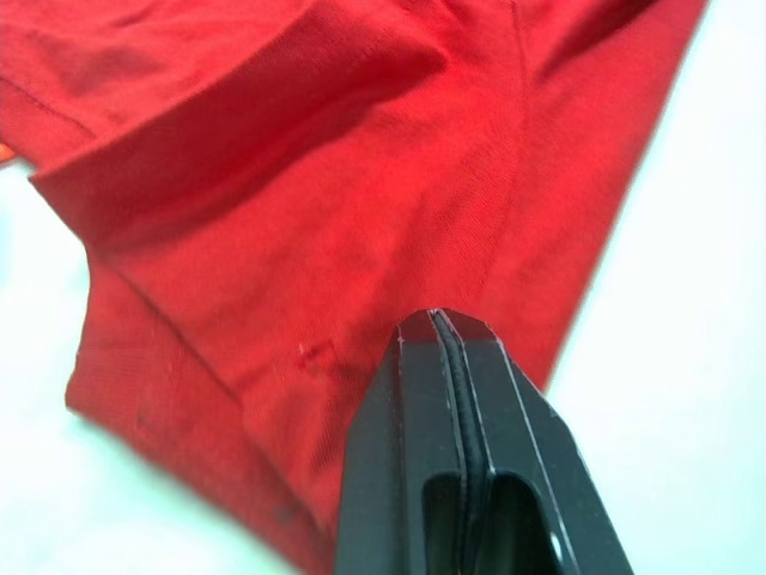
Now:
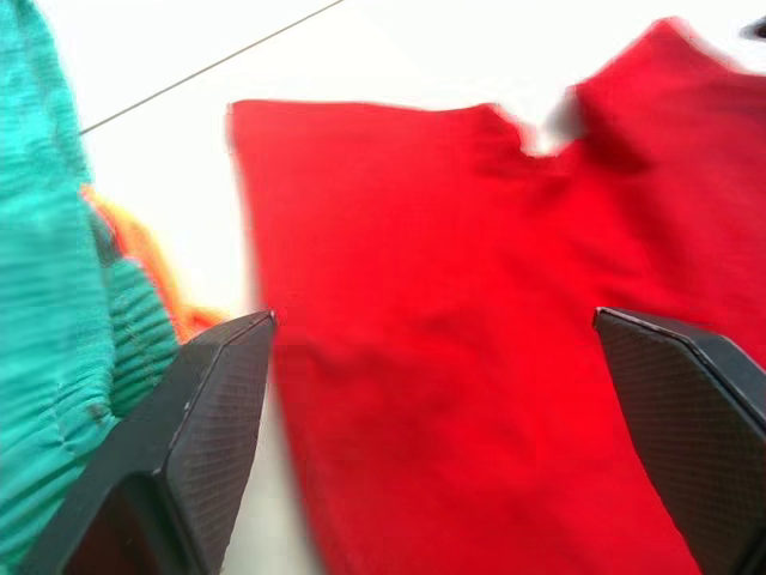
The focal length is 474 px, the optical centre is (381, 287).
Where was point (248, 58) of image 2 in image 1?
out of view
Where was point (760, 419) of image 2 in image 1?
on the gripper
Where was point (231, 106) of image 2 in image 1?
out of view
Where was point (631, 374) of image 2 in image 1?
on the gripper
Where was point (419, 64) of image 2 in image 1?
out of view
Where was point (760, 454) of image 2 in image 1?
on the gripper
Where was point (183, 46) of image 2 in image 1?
out of view
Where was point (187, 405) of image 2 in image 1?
on the gripper
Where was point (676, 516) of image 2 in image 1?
on the gripper
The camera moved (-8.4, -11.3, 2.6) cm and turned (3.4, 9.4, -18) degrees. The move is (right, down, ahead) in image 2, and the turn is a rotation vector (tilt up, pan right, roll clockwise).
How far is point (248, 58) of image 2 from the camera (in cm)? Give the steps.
In image 1: out of view, so can't triangulate
Depth by eye ≈ 21.0 cm
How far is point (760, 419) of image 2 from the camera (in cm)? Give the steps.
In image 1: it moves with the camera, so can't triangulate
Depth by eye ≈ 5.7 cm
